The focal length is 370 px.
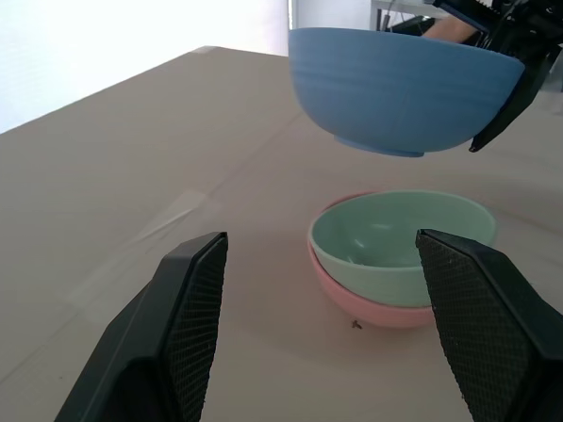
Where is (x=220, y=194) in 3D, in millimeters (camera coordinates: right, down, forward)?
(-69, -19, 424)

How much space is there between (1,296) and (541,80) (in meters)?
0.451

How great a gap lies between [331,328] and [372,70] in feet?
0.611

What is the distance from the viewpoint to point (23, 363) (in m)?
0.277

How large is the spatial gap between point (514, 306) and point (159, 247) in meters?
0.341

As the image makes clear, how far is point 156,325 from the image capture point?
0.062m

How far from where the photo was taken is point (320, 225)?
0.291 metres

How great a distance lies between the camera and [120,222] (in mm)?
393

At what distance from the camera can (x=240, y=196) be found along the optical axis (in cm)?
42.1

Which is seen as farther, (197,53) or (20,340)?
(197,53)

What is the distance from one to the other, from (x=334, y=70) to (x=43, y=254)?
0.329 metres

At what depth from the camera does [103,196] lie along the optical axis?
43.2 centimetres

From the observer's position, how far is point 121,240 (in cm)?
37.3

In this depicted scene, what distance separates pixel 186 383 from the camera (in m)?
0.067

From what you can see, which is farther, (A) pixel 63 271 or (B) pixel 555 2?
(A) pixel 63 271

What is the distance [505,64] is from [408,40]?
5.5 centimetres

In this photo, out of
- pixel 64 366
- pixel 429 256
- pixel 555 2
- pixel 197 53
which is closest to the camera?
pixel 429 256

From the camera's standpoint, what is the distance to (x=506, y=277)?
0.068m

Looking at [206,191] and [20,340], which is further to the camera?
[206,191]

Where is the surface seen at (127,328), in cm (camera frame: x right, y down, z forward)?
(-2.6, 2.0, 6.3)

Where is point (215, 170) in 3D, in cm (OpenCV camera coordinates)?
(-8.2, -5.1, 46.5)

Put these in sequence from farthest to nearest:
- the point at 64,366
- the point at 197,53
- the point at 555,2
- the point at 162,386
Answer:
the point at 197,53, the point at 64,366, the point at 555,2, the point at 162,386

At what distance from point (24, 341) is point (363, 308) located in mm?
262
